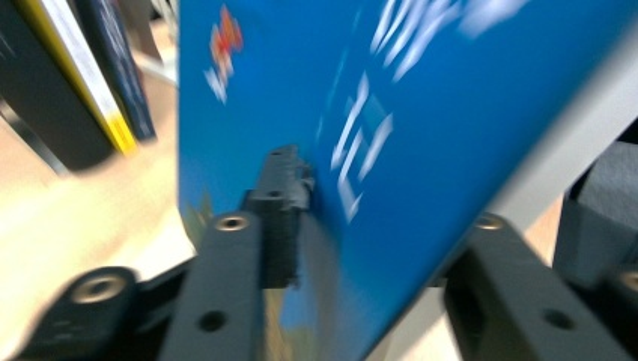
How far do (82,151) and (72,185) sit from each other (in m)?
0.030

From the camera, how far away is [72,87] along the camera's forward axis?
25.0cm

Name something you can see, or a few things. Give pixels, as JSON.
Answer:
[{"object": "blurred blue cover", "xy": [420, 113]}]

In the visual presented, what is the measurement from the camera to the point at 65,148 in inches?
10.06

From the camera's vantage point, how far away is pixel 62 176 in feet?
0.898

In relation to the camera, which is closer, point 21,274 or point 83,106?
point 21,274

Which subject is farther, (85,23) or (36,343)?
(85,23)

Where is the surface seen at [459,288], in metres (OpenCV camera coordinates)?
(0.031, 0.023, 0.071)

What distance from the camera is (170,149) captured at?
29.8cm

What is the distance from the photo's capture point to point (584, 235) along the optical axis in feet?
1.055

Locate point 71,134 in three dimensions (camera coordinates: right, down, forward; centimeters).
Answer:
(-19.3, -3.6, 25.3)

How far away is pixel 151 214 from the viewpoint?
0.243 meters

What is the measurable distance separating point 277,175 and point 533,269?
63 millimetres

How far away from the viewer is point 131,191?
0.855 ft

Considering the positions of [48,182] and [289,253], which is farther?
[48,182]

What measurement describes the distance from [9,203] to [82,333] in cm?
28.8

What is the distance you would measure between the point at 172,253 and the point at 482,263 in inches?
8.09

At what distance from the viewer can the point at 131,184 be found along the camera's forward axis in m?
0.266
